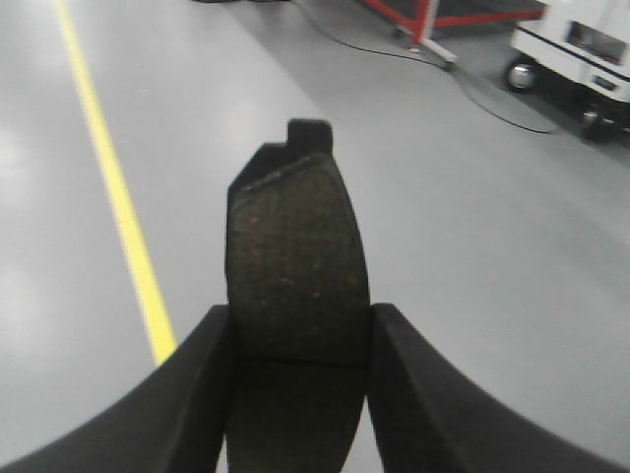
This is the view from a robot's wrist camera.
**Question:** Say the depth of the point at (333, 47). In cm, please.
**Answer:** 298 cm

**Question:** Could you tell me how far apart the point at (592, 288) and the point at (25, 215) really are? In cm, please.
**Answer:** 186 cm

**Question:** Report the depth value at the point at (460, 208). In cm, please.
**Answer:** 185 cm

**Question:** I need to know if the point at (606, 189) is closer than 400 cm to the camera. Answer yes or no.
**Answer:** yes

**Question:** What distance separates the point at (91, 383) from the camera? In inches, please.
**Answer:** 46 in

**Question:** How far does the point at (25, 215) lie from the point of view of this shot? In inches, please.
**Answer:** 63 in

